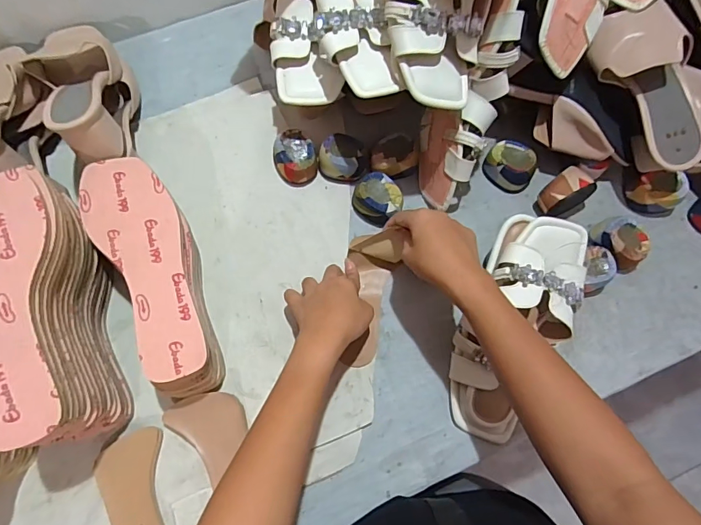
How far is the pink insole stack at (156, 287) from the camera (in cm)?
46.5
